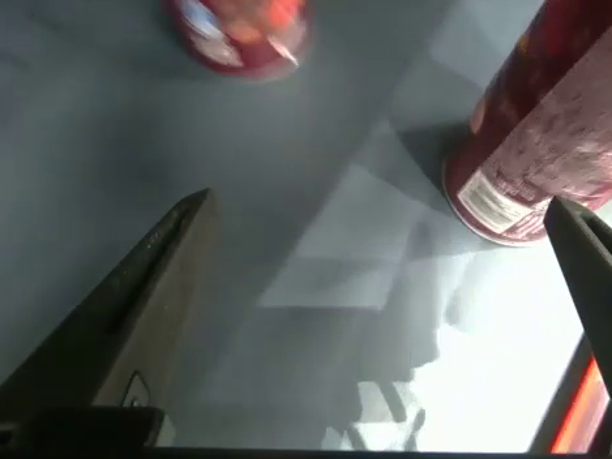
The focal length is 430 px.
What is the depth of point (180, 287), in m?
0.102
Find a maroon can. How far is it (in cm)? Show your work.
Position in the image: (240, 26)
Edge pixels: (183, 35), (306, 35)
Size in pixels = 306 - 183 = 123 px
Actual size ≈ 5.6 cm
Distance = focal length · actual size / size in pixels = 430 · 5.6 / 123 = 19.6 cm
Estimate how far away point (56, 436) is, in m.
0.062
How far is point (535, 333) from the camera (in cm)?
19.2
